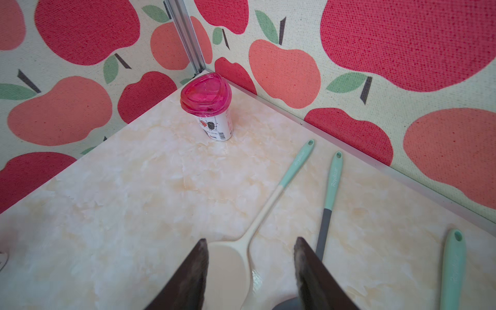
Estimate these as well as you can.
<question>Is the handle seen at column 455, row 248 found on the right side of the jaws from the camera's view?</question>
<answer>yes</answer>
<question>How much left-right adjustment before the fingers are lined up with the spatula seen at column 230, row 270? No need to be exact. Use a full sentence.</question>
<answer>For the fingers to line up with the spatula seen at column 230, row 270, the hand should shift 3 cm left.</answer>
<question>how far do the fingers have to go forward to get to the handle seen at column 455, row 248
No need to be exact. Use a full sentence.</question>
<answer>Ignoring sideways offset, the handle seen at column 455, row 248 is ahead of the fingertips along the gripper's axis by 9 cm.</answer>
<question>Gripper-frame vertical error to the handle seen at column 455, row 248? No need to be exact. Use a full sentence.</question>
<answer>In the wrist camera image, the vertical offset of the handle seen at column 455, row 248 from the gripper's pointing line is 13 cm down.</answer>
<question>how far do the fingers have to go forward to get to the spatula seen at column 230, row 270
No need to be exact. Use a full sentence.</question>
<answer>In the pointing direction, the distance still to close between the jaws and the spatula seen at column 230, row 270 is 9 cm.</answer>
